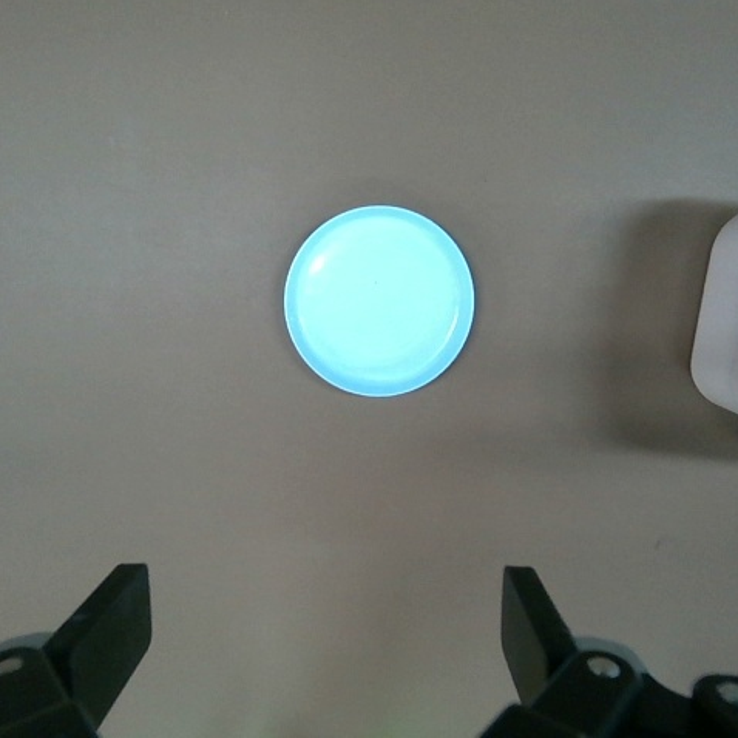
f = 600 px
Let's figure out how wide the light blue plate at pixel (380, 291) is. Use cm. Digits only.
18.5

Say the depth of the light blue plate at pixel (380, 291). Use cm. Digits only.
59.8

